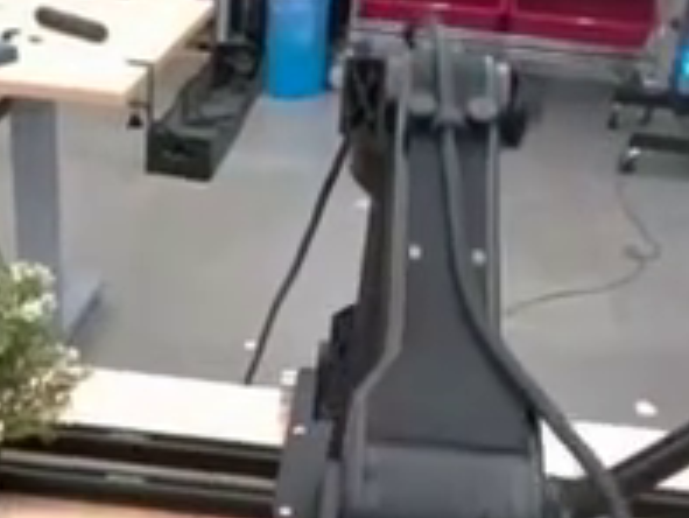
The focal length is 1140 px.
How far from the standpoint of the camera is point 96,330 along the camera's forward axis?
2.822m

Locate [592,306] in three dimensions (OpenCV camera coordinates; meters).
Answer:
(0.707, 0.143, 3.277)

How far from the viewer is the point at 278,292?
3.102 metres

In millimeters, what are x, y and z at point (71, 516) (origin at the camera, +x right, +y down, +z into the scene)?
(-202, 190, 813)

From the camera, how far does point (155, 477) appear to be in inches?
33.12

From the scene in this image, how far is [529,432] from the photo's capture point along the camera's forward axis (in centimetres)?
37.8

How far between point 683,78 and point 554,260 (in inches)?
59.07

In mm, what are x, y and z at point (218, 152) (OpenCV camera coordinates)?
(-246, -200, 2233)

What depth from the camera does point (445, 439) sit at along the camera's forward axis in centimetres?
37.0

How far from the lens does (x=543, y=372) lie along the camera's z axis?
289.2cm

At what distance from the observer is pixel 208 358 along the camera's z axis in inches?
108.39

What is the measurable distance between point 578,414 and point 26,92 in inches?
58.79

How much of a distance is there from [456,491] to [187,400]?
24.42 inches

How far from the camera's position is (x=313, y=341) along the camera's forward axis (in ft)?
9.430

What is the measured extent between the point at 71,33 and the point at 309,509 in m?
1.640

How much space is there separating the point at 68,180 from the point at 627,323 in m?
1.795

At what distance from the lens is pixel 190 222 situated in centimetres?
346.1
